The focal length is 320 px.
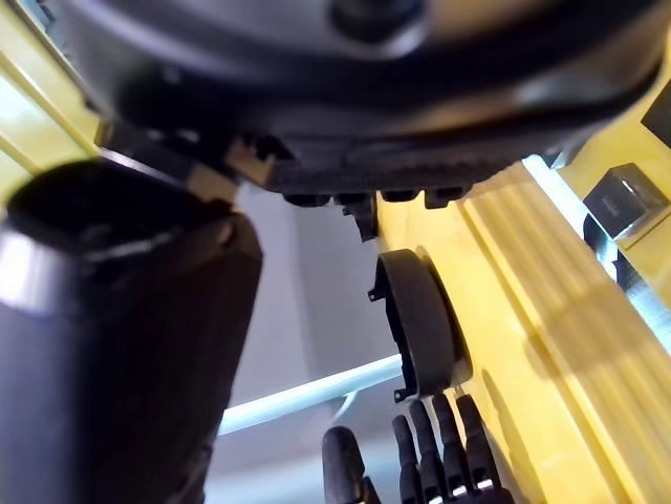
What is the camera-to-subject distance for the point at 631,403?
124 millimetres

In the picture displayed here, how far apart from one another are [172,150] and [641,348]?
0.18 metres

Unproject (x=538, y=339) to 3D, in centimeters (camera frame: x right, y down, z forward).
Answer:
(9.2, 3.9, 15.0)

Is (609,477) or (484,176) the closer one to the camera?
(484,176)

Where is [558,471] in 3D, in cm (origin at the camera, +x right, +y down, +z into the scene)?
(11.2, 11.2, 16.4)

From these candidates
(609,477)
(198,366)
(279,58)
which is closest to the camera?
(279,58)

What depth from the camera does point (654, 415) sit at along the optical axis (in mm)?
121

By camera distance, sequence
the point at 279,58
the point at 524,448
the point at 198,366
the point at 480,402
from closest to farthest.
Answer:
the point at 279,58
the point at 198,366
the point at 524,448
the point at 480,402

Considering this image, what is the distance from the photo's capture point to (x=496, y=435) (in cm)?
25.4

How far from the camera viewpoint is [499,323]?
18.4cm

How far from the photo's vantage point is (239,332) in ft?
0.25

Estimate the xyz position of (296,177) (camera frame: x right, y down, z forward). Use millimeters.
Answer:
(-10, -16, 65)

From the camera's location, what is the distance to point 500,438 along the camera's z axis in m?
0.25

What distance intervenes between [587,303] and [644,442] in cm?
5.6

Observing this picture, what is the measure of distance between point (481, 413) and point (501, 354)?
111 millimetres

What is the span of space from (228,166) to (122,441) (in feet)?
0.17

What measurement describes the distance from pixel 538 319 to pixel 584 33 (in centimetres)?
13.4

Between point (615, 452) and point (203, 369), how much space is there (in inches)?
5.98

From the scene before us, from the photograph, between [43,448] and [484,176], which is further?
[484,176]

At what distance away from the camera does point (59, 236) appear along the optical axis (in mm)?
41

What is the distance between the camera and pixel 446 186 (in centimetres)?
7.4

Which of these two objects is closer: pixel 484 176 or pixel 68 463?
pixel 68 463

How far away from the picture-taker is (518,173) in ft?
0.59
